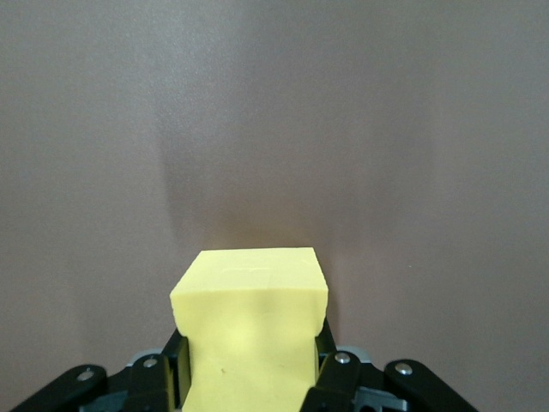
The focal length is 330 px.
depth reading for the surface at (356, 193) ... 7.3 in
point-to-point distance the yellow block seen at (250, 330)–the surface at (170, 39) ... 5.8 in
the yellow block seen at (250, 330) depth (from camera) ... 5.0 in
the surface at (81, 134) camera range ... 6.9 in
